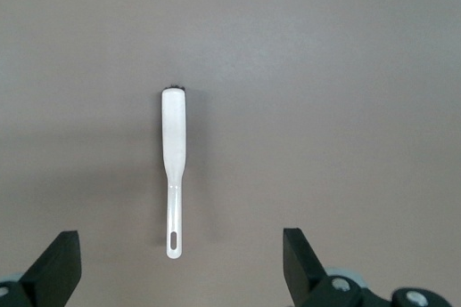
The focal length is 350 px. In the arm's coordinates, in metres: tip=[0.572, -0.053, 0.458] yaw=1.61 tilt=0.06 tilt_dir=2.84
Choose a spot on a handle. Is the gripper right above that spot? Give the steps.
Handle: pixel (173, 192)
Going straight down, the gripper lands at: (191, 128)
Gap right in the image: about -0.030 m
Gap up in the image: about -0.102 m
Image right, in the arm's axes = (cos(yaw), sin(yaw)) = (cos(1.61), sin(1.61)) = (-0.039, 0.999)
Image up, in the arm's axes = (-sin(yaw), cos(yaw)) = (-0.999, -0.039)
Move = gap right * image right + gap up * image up = -0.030 * (-0.039, 0.999) + (-0.102) * (-0.999, -0.039) = (0.103, -0.026) m
Goal = tip + move = (0.572, -0.053) + (0.103, -0.026) = (0.675, -0.079) m
Distance to move = sqrt(0.103^2 + (-0.026)^2) = 0.106 m
Lined up (within 0.02 m)? 0.106 >= 0.02, so no
